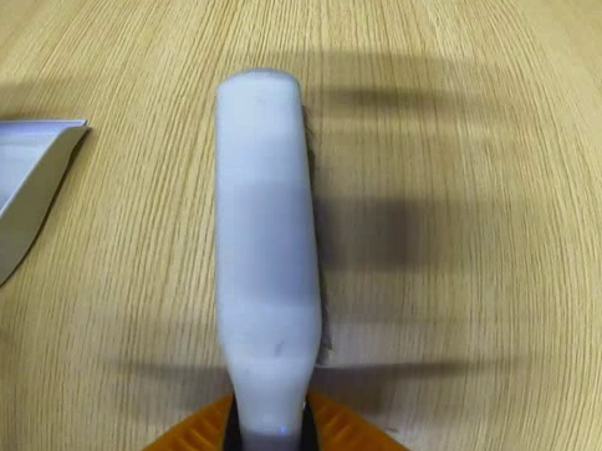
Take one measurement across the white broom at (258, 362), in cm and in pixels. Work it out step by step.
Physical size ≈ 2.6 cm
Endpoints: (226, 364), (317, 359)
Apparent size = √((317 − 226)² + (364 − 359)²) = 91 px
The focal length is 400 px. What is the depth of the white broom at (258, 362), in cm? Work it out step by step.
Depth = focal length × physical size / apparent size = 400 × 2.6 / 91 = 11.4 cm
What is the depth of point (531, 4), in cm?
19.5
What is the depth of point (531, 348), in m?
0.133
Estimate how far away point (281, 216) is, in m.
0.118
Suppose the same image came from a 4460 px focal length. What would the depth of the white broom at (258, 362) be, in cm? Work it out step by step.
Depth = focal length × physical size / apparent size = 4460 × 2.6 / 91 = 127.4 cm
